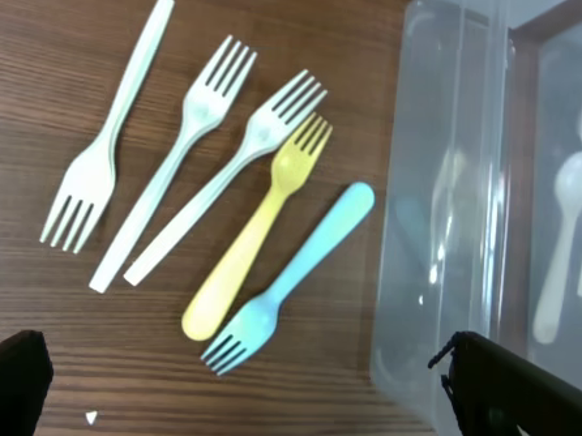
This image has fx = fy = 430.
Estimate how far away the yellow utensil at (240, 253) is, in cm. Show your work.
Physical span ≈ 16.6 cm
Edges: (191, 339), (320, 116)
Apparent span = √((320 − 191)² + (339 − 116)²) = 258 px
Distance = focal length × physical span / apparent span = 430 × 16.6 / 258 = 27.7 cm
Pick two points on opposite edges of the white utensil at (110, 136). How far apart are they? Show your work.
Physical span ≈ 15.3 cm
Edges: (69, 225), (173, 0)
Apparent span = √((173 − 69)² + (225 − 0)²) = 248 px
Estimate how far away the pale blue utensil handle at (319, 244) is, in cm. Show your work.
Physical span ≈ 10.0 cm
Edges: (274, 300), (368, 187)
Apparent span = √((368 − 274)² + (300 − 187)²) = 147 px
Distance = focal length × physical span / apparent span = 430 × 10.0 / 147 = 29.3 cm
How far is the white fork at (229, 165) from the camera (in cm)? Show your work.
Physical span ≈ 16.7 cm
Edges: (134, 261), (313, 82)
Apparent span = √((313 − 134)² + (261 − 82)²) = 253 px
Distance = focal length × physical span / apparent span = 430 × 16.7 / 253 = 28.4 cm
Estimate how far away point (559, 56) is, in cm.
36.7
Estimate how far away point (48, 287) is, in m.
0.230
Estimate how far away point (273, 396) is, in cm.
26.3
